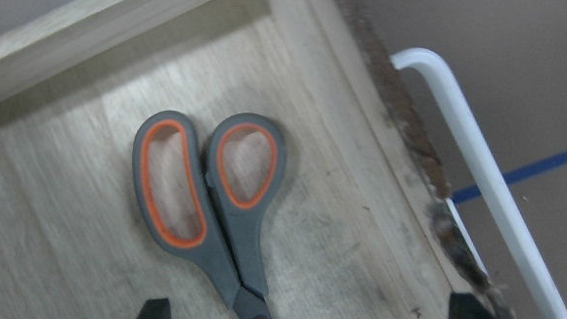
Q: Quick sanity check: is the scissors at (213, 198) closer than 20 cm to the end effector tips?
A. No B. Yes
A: B. Yes
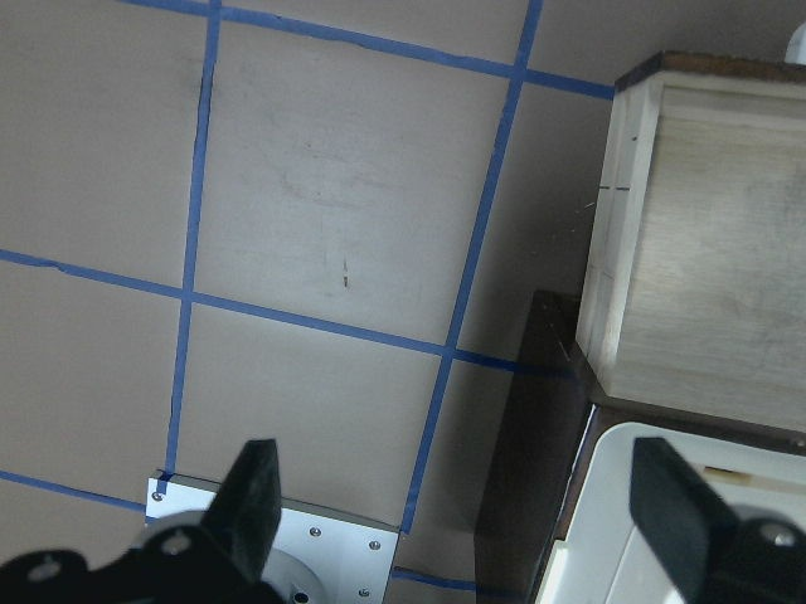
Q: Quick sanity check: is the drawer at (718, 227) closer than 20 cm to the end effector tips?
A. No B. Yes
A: A. No
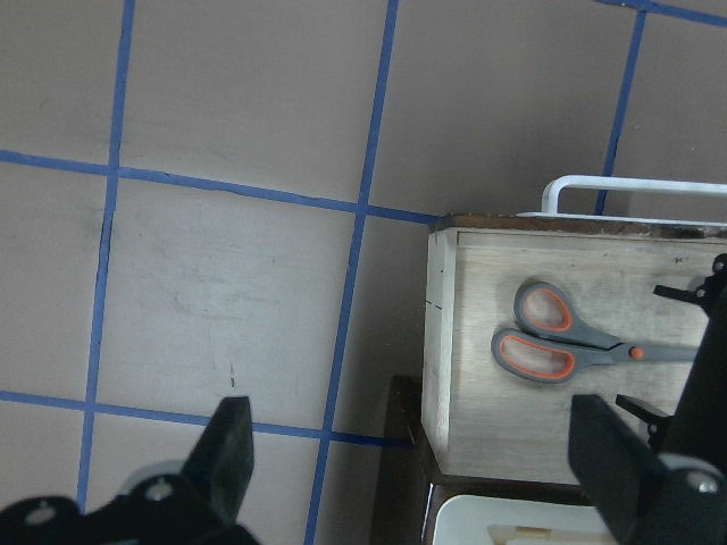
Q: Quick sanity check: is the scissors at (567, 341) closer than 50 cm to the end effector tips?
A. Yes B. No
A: A. Yes
